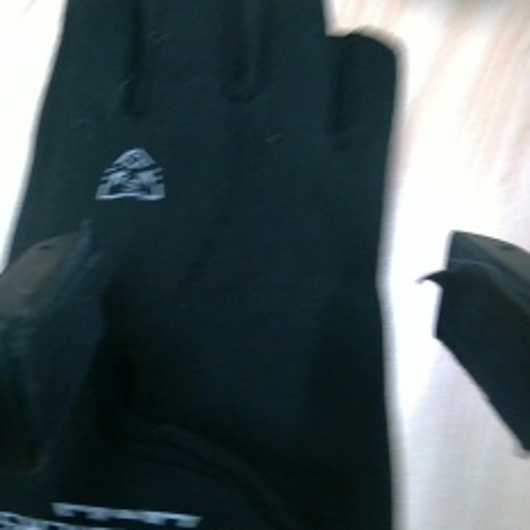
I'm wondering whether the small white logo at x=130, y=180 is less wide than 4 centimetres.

yes

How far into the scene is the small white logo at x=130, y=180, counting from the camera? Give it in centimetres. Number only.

15.4

